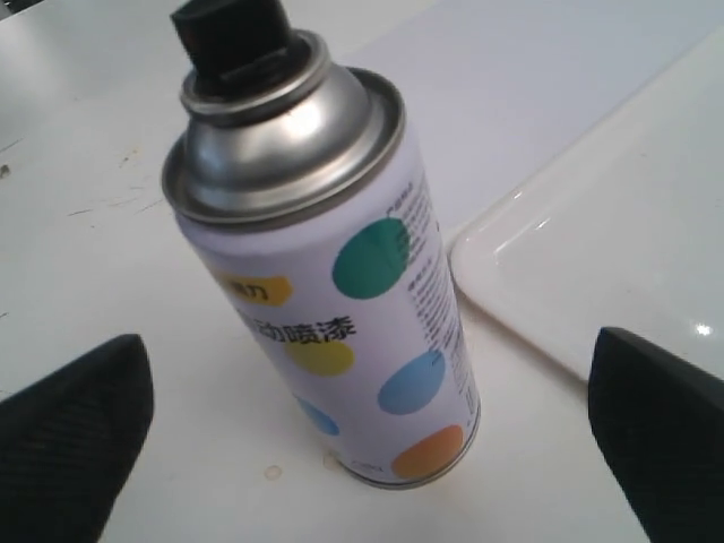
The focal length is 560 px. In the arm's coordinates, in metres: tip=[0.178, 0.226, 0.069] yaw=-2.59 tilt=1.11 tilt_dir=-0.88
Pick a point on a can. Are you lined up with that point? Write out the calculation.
Can: at (338, 306)
Where the gripper would land if it went straight down: (430, 533)
Gap right in the picture ≈ -0.005 m
Gap up in the picture ≈ 0.019 m
Picture right, in the arm's axes = (cos(yaw), sin(yaw)) = (cos(-2.59), sin(-2.59)) = (-0.852, -0.524)
Picture up, in the arm's axes = (-sin(yaw), cos(yaw)) = (0.524, -0.852)
Move = gap right × picture right + gap up × picture up = -0.005 × (-0.852, -0.524) + 0.019 × (0.524, -0.852) = (0.014, -0.014) m
Target = tip + move = (0.178, 0.226) + (0.014, -0.014) = (0.192, 0.212) m
Length of the move = √(0.014² + (-0.014)²) = 0.01980 m
Lined up (within 0.02 m)? 0.01980 < 0.02, so yes
